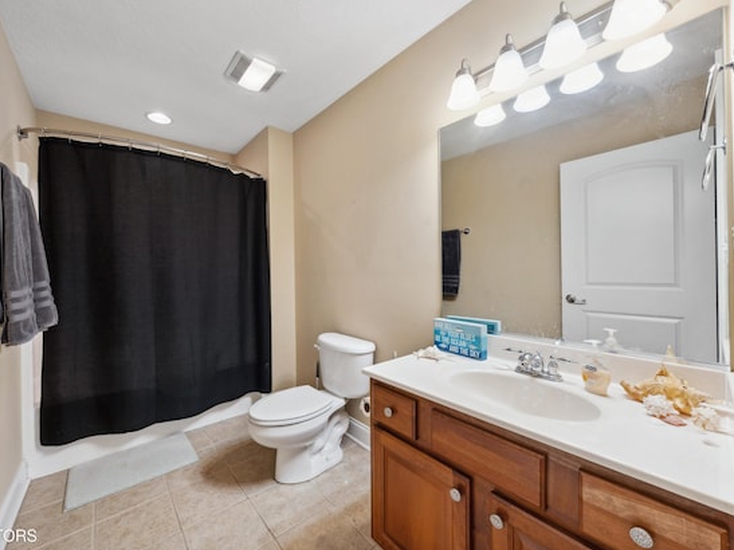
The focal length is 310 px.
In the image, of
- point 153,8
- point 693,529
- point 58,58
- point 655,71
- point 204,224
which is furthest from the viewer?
point 204,224

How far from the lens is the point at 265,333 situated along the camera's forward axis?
236 cm

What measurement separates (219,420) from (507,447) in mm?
2204

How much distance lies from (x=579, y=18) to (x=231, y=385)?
267 centimetres

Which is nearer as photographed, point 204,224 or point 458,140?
point 458,140

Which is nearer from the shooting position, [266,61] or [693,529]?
[693,529]

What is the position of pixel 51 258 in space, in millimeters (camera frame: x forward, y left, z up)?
(1604, 1750, 92)

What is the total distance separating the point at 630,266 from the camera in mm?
1094

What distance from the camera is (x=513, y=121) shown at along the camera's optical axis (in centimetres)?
135

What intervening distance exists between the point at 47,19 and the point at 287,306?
1990 millimetres

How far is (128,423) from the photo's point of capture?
1816 millimetres

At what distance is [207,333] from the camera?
214 cm

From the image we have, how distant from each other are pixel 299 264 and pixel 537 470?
2024mm

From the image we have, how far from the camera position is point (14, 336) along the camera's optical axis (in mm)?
1060

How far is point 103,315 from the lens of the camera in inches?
69.6

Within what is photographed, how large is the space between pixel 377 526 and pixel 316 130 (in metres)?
2.29

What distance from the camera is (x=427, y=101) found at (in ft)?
5.23

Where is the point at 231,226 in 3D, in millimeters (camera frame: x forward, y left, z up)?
(2263, 1021, 363)

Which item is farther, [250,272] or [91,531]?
[250,272]

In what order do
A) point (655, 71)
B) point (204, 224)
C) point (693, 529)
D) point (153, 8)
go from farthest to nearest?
point (204, 224), point (153, 8), point (655, 71), point (693, 529)

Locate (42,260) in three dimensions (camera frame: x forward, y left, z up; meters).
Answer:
(1.31, 1.48, 0.06)

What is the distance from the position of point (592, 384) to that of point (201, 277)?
7.18 ft

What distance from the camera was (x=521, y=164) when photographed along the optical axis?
1.35 metres
